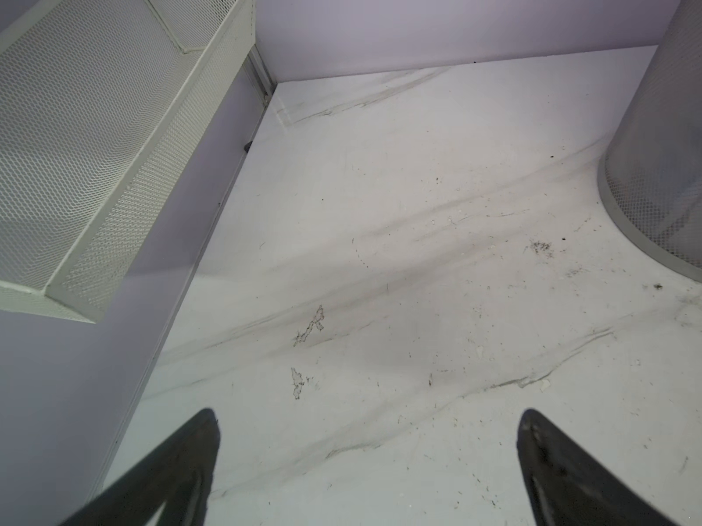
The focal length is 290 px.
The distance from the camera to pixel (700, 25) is 17.0 cm.
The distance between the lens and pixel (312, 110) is 48.9 cm.
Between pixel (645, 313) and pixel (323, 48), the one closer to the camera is pixel (645, 313).
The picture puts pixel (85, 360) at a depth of 33.6 cm.
